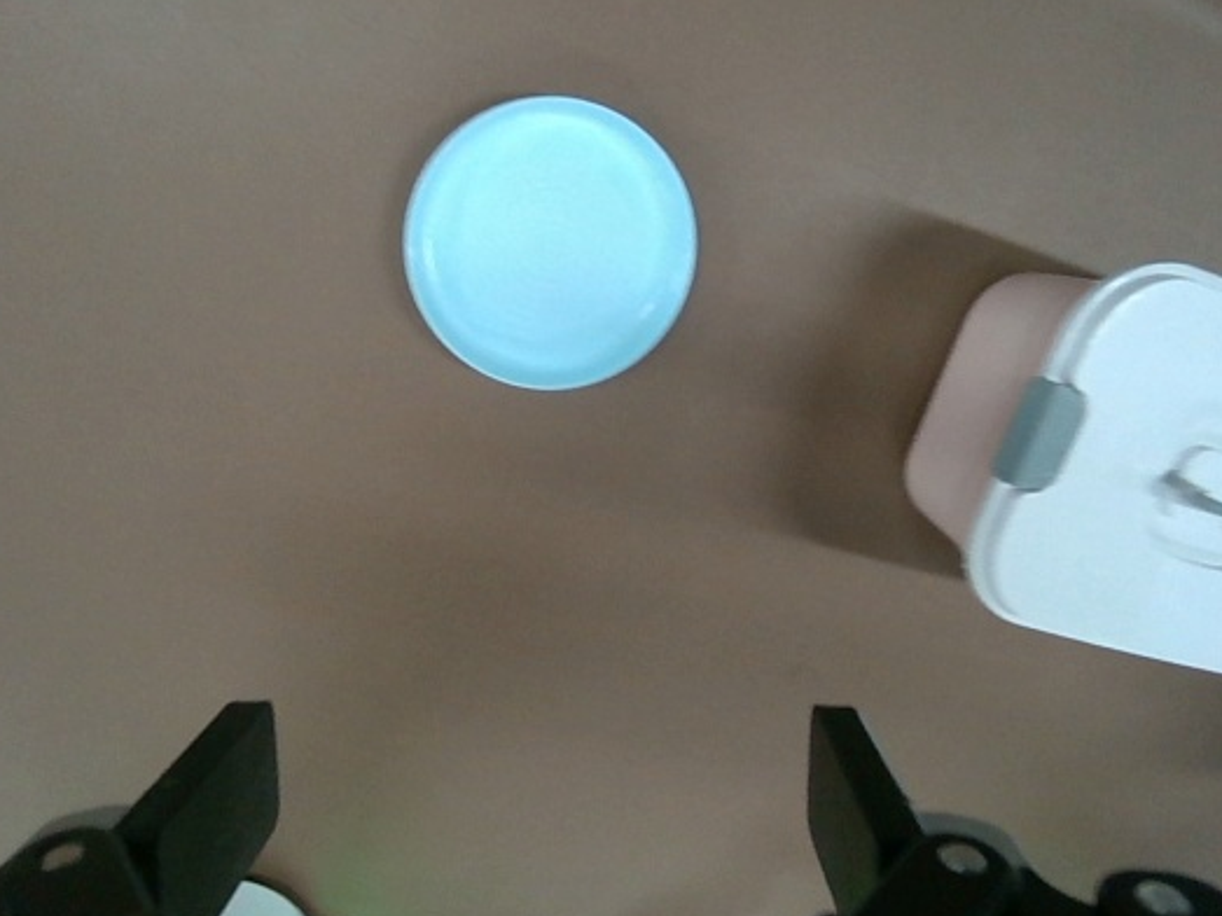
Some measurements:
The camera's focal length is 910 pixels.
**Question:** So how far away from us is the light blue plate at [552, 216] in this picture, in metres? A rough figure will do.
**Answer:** 0.59 m

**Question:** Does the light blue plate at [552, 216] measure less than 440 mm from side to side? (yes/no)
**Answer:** Yes

